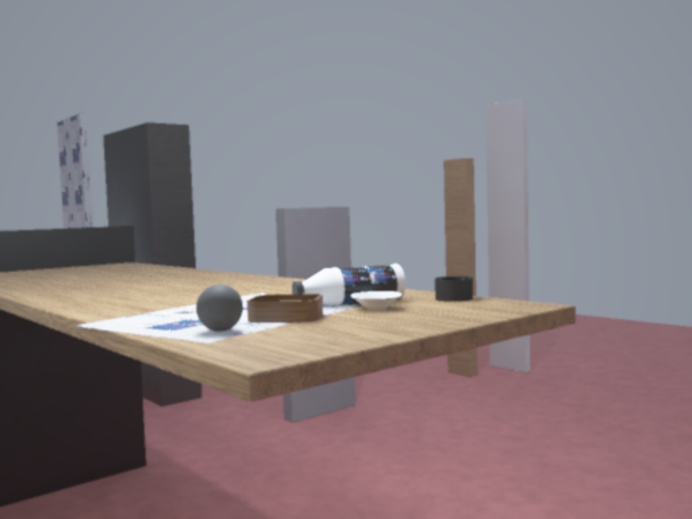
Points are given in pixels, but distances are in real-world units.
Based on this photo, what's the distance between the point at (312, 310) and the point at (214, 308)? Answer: about 16.0 centimetres
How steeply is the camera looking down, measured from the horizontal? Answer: about 4 degrees
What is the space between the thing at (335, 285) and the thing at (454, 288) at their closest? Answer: about 5.5 centimetres
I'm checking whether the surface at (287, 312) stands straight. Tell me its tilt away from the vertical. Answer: about 0 degrees
